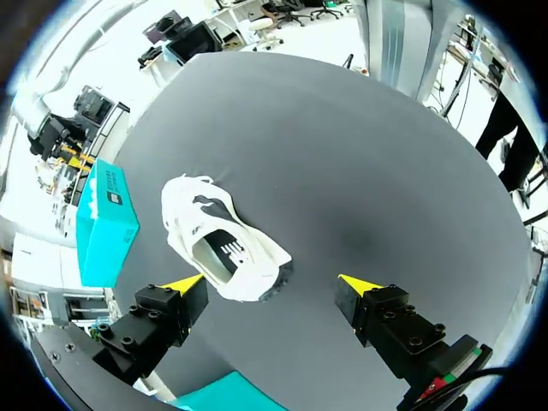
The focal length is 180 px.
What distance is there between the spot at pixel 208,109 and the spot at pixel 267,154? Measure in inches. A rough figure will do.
10
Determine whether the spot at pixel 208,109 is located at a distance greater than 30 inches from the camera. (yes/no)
No.
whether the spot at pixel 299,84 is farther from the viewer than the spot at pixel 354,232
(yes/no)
Yes.
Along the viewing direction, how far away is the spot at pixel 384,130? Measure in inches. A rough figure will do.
10
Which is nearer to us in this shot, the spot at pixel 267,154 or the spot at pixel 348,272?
spot at pixel 348,272
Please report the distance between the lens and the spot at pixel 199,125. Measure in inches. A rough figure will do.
16
